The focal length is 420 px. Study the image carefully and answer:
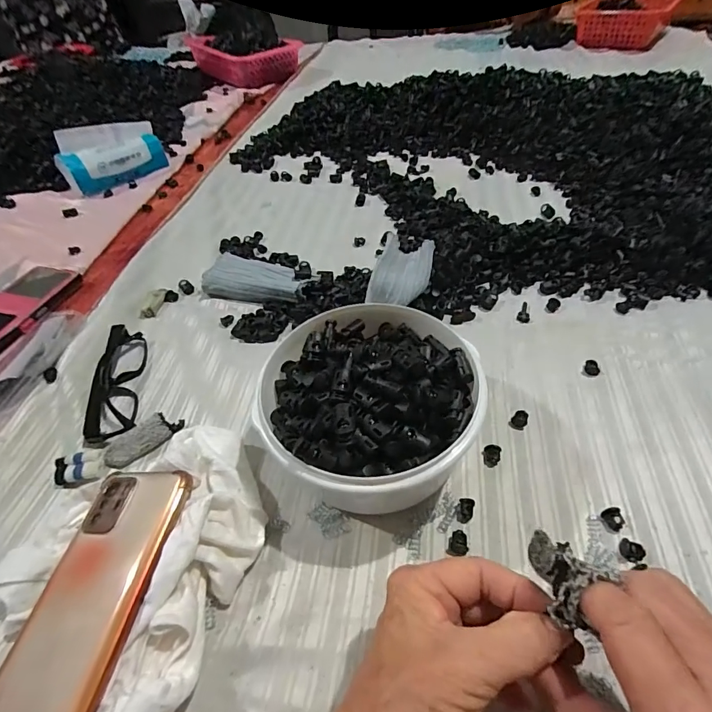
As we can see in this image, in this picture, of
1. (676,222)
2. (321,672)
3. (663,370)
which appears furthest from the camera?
(676,222)

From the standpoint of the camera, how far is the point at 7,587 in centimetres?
26.9

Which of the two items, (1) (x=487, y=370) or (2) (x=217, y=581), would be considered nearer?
(2) (x=217, y=581)

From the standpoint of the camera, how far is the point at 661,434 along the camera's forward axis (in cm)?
33.6

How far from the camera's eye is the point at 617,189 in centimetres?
54.1

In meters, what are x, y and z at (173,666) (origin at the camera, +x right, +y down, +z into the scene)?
(-0.102, 0.174, 0.237)

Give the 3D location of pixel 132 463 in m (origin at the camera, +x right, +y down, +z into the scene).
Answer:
(-0.185, 0.089, 0.349)

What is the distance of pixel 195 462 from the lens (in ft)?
1.034

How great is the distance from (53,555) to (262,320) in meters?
0.257

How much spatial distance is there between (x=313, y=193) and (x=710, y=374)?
54.4cm

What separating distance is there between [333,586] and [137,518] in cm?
13.8

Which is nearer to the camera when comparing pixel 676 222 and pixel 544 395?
pixel 544 395

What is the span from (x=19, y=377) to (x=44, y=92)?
822 millimetres

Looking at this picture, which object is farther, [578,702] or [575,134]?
[575,134]

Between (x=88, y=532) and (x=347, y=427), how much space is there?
19.2cm

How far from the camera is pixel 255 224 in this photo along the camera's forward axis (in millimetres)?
611

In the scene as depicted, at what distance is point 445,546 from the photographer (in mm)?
293

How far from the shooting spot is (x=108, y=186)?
71.0cm

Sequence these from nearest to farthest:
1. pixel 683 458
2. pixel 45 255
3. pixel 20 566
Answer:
pixel 20 566
pixel 683 458
pixel 45 255

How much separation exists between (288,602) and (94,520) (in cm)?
14.4

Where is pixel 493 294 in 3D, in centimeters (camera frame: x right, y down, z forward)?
(14.6, -6.5, 44.8)

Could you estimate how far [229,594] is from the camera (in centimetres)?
27.3

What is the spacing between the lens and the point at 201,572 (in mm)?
276
